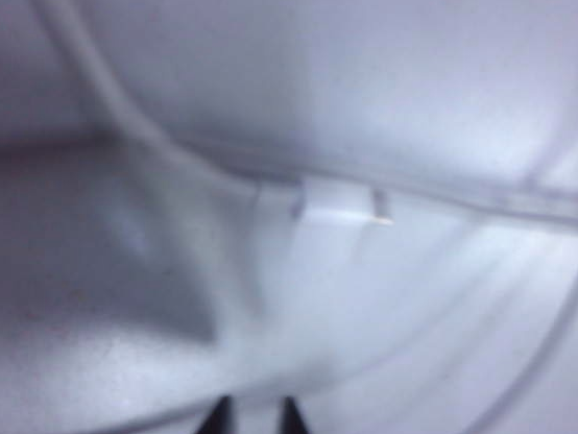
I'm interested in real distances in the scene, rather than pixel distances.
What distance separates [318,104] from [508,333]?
9.8cm

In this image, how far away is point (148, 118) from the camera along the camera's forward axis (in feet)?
0.276

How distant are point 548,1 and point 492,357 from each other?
0.333 ft

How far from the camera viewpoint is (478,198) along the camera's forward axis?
116mm

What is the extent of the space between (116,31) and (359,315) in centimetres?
8.4

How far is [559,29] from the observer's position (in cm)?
10.2

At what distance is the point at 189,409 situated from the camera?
0.117m

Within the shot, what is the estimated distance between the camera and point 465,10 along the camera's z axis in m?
0.093

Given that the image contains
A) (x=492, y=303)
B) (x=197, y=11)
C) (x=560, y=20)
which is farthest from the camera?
(x=492, y=303)

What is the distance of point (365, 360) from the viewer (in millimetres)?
129

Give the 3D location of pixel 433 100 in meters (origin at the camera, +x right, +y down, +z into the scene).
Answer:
(0.031, -0.025, 0.100)

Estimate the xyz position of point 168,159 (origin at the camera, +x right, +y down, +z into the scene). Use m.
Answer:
(-0.022, -0.011, 0.088)

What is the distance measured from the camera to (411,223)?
4.45 inches

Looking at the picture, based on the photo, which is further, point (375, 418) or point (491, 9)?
point (375, 418)

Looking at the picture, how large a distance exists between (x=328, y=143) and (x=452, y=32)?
33mm

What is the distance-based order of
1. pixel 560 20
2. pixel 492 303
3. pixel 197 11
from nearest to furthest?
pixel 197 11 → pixel 560 20 → pixel 492 303

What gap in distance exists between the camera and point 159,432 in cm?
11.7

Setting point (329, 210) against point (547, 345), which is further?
point (547, 345)

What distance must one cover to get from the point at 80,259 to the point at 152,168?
0.075ft

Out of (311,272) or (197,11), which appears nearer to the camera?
(197,11)

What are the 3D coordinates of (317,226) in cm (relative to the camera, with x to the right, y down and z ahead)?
(0.6, 0.2, 10.5)

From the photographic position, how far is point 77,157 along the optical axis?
3.29 inches

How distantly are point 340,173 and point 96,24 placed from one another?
0.053 meters
